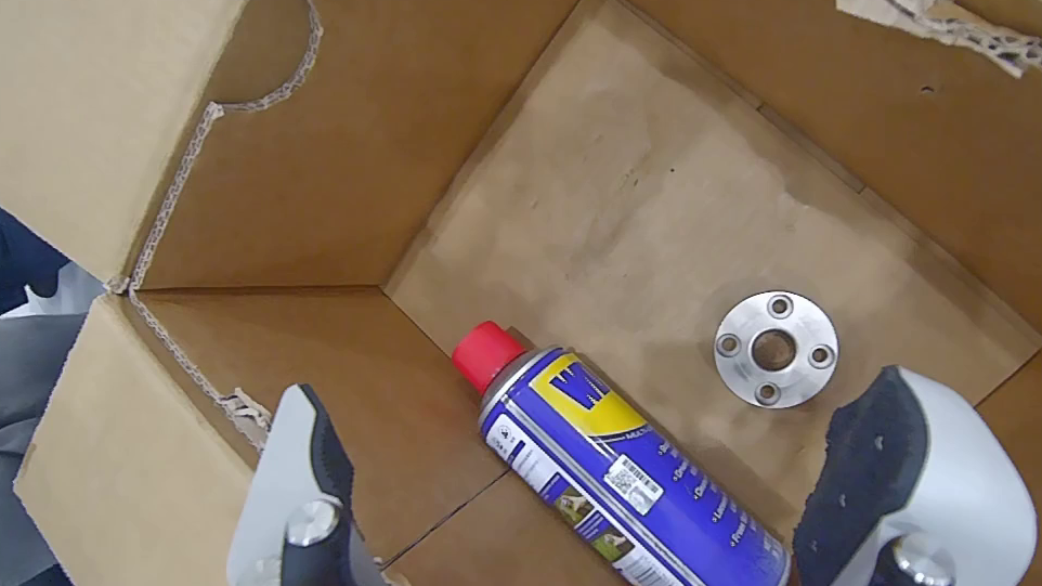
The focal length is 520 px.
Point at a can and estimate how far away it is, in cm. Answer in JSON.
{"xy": [634, 487], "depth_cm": 23.8}
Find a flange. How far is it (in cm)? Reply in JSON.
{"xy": [778, 349], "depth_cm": 25.0}
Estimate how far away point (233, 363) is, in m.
0.204
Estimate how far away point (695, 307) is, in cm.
27.7
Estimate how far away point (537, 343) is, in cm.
30.7
